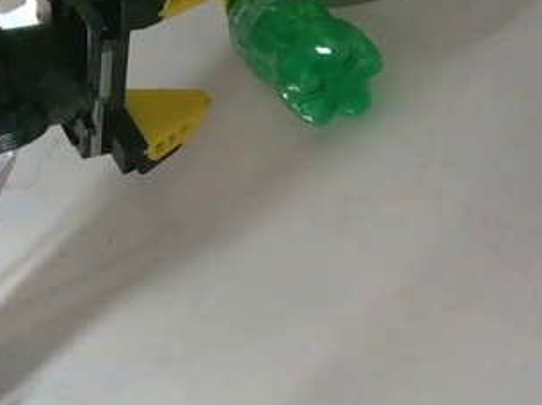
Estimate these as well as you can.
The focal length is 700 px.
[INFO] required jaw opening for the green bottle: 2.2in
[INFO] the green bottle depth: 15.6in
